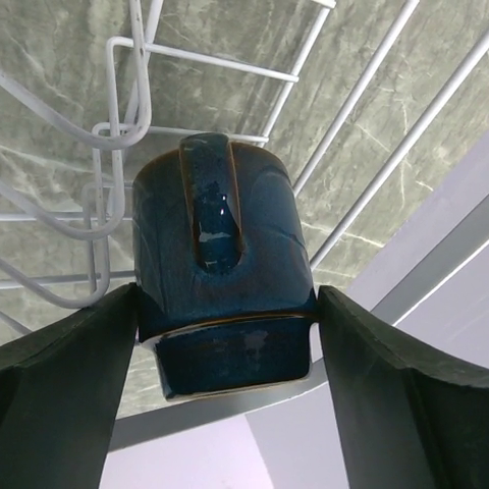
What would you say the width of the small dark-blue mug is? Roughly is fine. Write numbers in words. Six centimetres.
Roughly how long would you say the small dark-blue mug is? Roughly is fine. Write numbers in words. Eight centimetres.
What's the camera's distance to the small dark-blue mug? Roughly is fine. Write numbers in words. Twelve centimetres.
